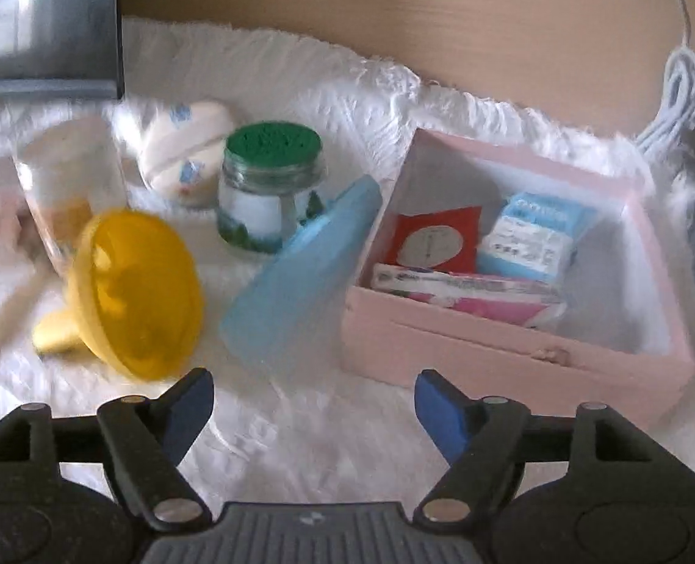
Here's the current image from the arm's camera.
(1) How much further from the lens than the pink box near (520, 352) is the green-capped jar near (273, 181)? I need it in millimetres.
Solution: It's 53 mm deeper.
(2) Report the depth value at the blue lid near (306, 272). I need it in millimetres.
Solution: Roughly 272 mm from the viewpoint.
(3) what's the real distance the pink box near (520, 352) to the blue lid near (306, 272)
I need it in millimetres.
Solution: The distance is about 131 mm.
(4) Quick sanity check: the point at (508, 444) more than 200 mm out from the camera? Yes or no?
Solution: no
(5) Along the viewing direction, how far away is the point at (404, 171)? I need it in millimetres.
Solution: Somewhere near 309 mm.
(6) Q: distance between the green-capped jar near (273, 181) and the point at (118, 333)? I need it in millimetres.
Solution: They're about 130 mm apart.
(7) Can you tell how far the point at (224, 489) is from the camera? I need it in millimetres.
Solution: 193 mm, roughly.
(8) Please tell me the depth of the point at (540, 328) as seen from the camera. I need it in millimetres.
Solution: 233 mm or so.
